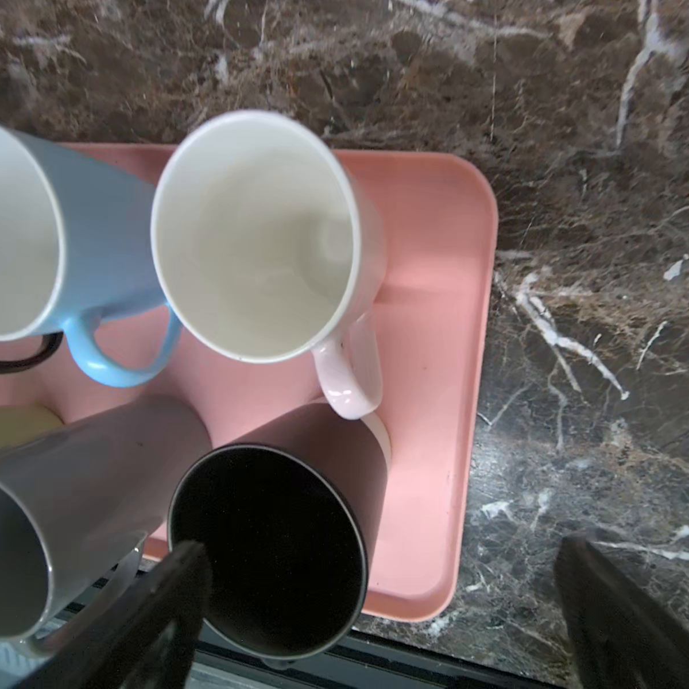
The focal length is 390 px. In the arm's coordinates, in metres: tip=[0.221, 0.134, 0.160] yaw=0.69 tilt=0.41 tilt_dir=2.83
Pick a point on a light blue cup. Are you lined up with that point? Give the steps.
Light blue cup: at (25, 219)
Going straight down, the gripper lands at: (432, 398)
Offset right in the image ≈ -0.192 m
Offset up in the image ≈ 0.094 m
Image right, in the arm's axes = (cos(yaw), sin(yaw)) = (cos(0.69), sin(0.69)) = (0.771, 0.637)
Image up, in the arm's axes = (-sin(yaw), cos(yaw)) = (-0.637, 0.771)
Move = offset right × image right + offset up × image up = -0.192 × (0.771, 0.637) + 0.094 × (-0.637, 0.771) = (-0.208, -0.050) m
Target = tip + move = (0.221, 0.134) + (-0.208, -0.050) = (0.013, 0.084) m
Length of the move = √((-0.208)² + (-0.050)²) = 0.214 m
Lined up (within 0.02 m)? 0.214 ≥ 0.02, so no
